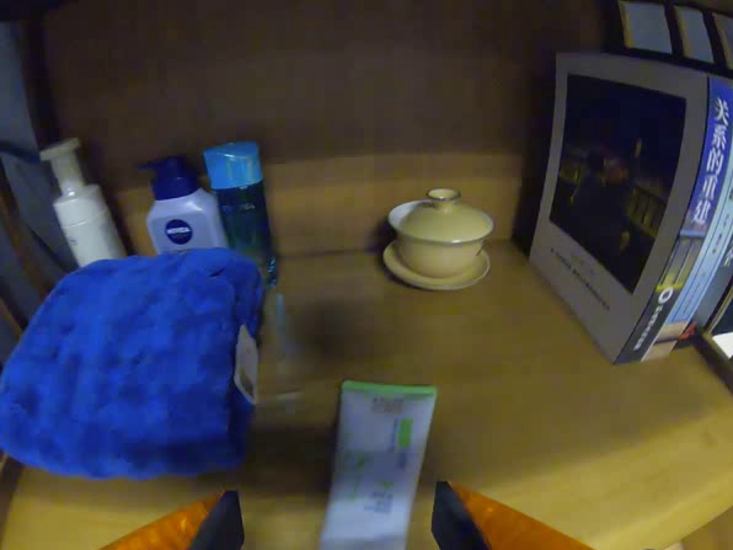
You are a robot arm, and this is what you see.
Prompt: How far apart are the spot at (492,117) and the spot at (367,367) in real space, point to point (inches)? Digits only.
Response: 10.5

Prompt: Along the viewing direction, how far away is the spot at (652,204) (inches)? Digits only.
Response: 7.6

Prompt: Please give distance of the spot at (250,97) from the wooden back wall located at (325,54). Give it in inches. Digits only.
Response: 2.8

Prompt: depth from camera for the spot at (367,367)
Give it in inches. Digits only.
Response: 9.5

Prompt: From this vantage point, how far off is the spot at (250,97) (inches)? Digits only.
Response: 11.2

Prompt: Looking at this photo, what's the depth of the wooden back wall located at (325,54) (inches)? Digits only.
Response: 10.8

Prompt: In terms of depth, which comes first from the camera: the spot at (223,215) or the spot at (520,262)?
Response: spot at (223,215)

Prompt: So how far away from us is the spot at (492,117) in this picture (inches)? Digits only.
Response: 12.6

